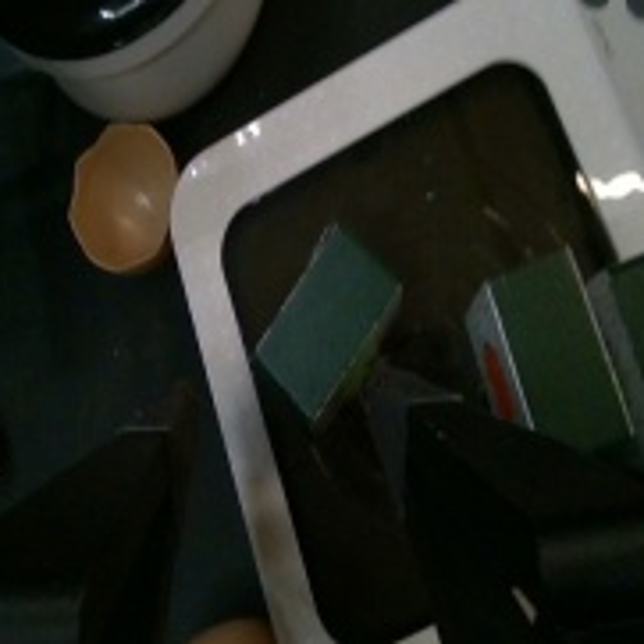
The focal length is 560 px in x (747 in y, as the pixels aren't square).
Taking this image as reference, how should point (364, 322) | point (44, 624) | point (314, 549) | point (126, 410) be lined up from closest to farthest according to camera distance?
point (44, 624), point (364, 322), point (314, 549), point (126, 410)

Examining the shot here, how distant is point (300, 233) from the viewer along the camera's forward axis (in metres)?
0.191

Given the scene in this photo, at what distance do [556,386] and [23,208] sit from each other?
0.718 ft

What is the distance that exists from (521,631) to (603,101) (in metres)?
0.134

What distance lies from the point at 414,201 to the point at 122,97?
0.370 ft

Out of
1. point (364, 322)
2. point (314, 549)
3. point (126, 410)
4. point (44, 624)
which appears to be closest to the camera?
point (44, 624)

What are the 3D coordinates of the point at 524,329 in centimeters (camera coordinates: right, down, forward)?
(4.9, 0.1, 14.2)

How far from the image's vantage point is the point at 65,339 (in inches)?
8.86

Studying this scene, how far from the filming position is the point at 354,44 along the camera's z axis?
22.8cm

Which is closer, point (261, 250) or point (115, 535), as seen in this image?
point (115, 535)

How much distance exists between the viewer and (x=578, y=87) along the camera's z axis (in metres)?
0.187

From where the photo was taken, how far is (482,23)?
193 mm

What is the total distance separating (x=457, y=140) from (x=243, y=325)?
0.281ft

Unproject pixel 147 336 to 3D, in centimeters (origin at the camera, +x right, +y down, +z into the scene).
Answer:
(-7.2, 0.4, 22.2)

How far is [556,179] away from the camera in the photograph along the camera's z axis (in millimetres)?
186

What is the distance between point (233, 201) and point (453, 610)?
0.123 meters

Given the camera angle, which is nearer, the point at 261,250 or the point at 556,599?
the point at 556,599

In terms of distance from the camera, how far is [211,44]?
204 mm

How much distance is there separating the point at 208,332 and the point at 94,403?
69 millimetres

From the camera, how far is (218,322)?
18.7 cm

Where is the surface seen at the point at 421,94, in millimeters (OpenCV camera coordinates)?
(33, -58, 191)

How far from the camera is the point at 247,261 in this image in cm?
19.1

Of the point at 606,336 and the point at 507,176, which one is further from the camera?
the point at 507,176
